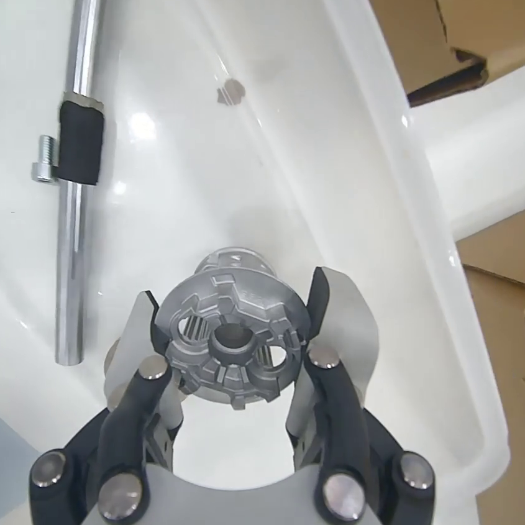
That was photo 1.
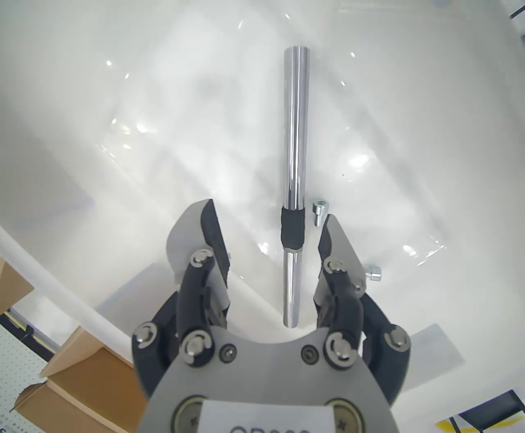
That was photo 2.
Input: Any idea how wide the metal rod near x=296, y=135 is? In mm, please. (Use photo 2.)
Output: 15 millimeters
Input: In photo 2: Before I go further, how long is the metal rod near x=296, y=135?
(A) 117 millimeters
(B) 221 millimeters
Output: B
